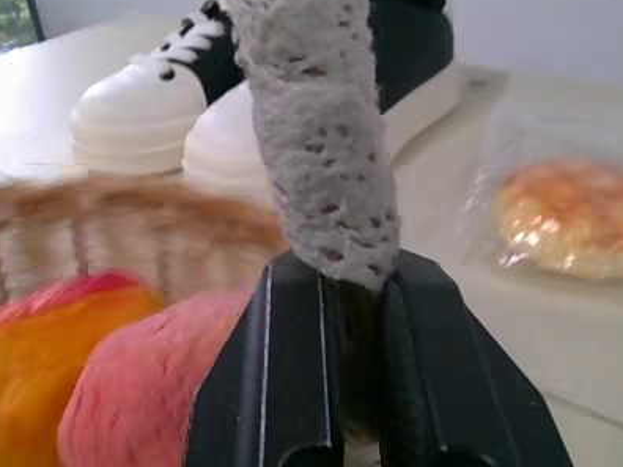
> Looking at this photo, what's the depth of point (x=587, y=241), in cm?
32.2 centimeters
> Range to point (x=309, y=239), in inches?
3.0 inches
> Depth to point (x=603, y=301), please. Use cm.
30.0 centimeters
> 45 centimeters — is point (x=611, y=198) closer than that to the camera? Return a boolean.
True
